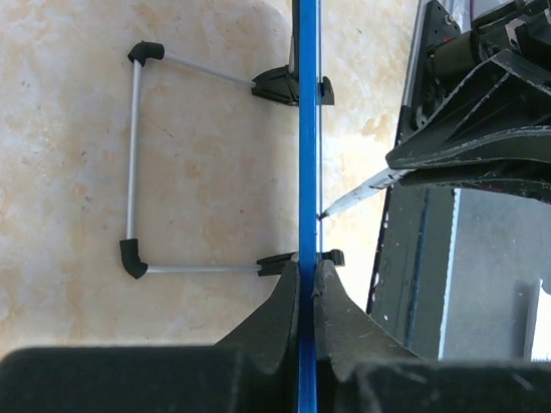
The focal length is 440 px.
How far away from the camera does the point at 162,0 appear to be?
0.32 m

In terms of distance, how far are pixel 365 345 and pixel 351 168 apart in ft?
1.17

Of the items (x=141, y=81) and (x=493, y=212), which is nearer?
(x=141, y=81)

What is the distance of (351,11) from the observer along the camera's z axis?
0.46m

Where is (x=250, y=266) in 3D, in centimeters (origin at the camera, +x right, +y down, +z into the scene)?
(-1.9, 4.6, 33.5)

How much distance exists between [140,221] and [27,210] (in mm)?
63

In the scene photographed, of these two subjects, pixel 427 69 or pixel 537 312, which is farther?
pixel 537 312

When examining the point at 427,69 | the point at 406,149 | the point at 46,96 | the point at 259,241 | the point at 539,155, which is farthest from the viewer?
the point at 427,69

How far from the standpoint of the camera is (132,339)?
0.28 meters

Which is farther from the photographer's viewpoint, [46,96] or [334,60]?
[334,60]

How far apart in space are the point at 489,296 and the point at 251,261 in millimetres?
377

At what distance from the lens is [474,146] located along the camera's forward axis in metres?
0.21

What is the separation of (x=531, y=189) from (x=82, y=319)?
0.846 feet

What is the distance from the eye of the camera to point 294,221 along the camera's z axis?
37.1 cm

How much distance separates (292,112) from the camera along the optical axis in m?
0.39

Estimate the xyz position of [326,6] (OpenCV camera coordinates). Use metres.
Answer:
(0.052, -0.201, 0.436)

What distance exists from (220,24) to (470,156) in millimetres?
232

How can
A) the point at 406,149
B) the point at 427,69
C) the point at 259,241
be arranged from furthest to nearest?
the point at 427,69 > the point at 259,241 > the point at 406,149

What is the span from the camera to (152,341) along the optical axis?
0.28 meters

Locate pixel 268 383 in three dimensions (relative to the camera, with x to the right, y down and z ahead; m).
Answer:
(-0.001, 0.017, 0.041)

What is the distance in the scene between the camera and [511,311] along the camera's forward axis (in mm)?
583

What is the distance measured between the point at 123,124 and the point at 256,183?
108 millimetres

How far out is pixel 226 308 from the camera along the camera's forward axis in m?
0.32
